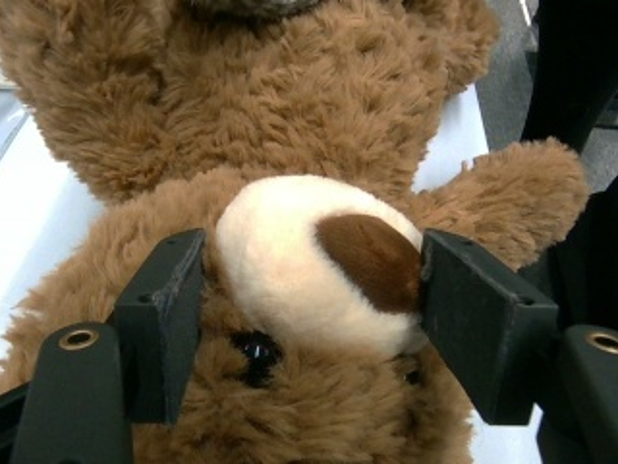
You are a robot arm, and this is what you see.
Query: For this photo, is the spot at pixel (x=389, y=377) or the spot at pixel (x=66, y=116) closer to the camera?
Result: the spot at pixel (x=389, y=377)
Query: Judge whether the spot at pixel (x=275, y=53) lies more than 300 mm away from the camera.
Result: no
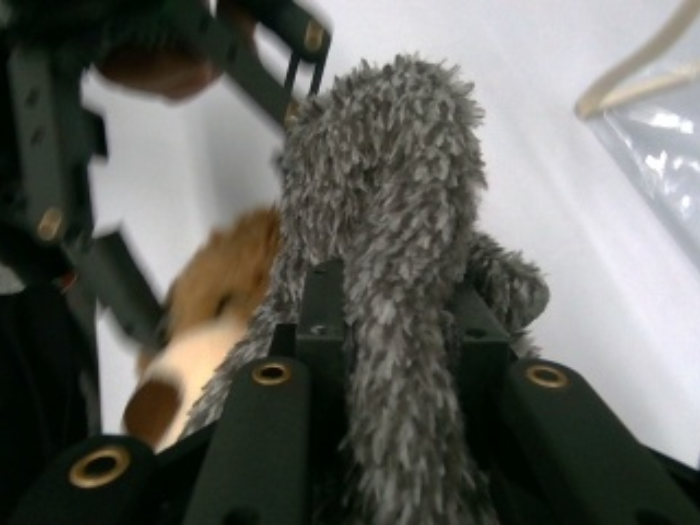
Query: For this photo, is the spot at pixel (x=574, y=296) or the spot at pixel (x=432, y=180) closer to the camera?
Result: the spot at pixel (x=432, y=180)
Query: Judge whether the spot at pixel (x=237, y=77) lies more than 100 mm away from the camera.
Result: yes
